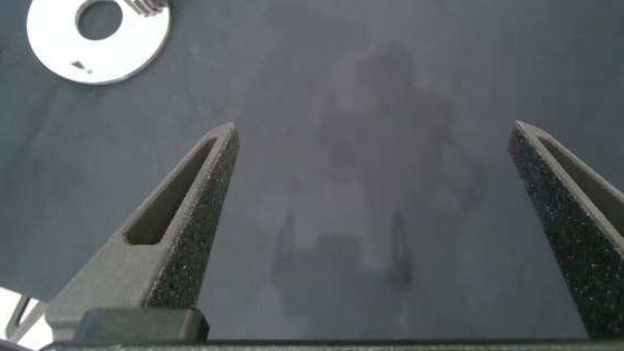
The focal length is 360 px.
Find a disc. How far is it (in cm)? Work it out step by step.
Pixel: (56, 49)
Opposite edges: (27, 21), (170, 21)
Apparent span = 170 − 27 = 143 px
Actual span ≈ 14.4 cm
Distance from the camera = focal length × actual span / apparent span = 360 × 14.4 / 143 = 36.3 cm
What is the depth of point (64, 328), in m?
0.06
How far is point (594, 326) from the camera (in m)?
0.08
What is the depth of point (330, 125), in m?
0.37
